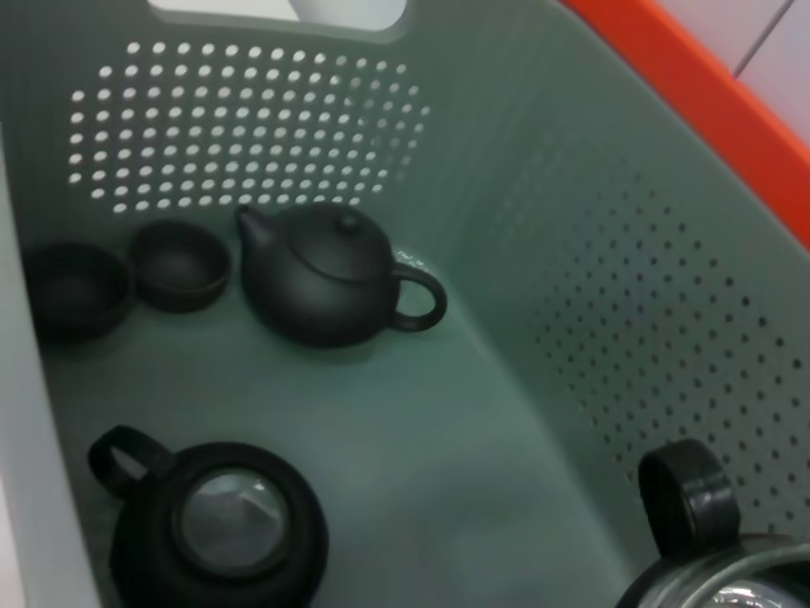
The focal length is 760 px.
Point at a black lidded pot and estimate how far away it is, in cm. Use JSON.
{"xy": [222, 533], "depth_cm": 27.6}
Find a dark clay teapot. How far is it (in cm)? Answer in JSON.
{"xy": [332, 274], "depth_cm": 35.2}
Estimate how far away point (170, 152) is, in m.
0.34
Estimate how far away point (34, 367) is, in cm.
15.5
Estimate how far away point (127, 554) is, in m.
0.27
